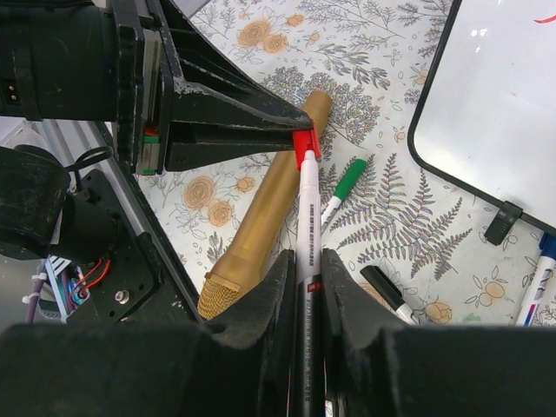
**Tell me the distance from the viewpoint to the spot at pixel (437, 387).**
29 mm

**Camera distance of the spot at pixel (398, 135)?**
341 mm

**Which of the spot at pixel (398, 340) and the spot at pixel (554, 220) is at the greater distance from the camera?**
the spot at pixel (554, 220)

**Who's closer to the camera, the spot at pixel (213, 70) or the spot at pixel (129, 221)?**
the spot at pixel (213, 70)

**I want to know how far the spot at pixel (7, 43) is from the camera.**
167 mm

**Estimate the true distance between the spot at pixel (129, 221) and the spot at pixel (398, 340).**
441 mm

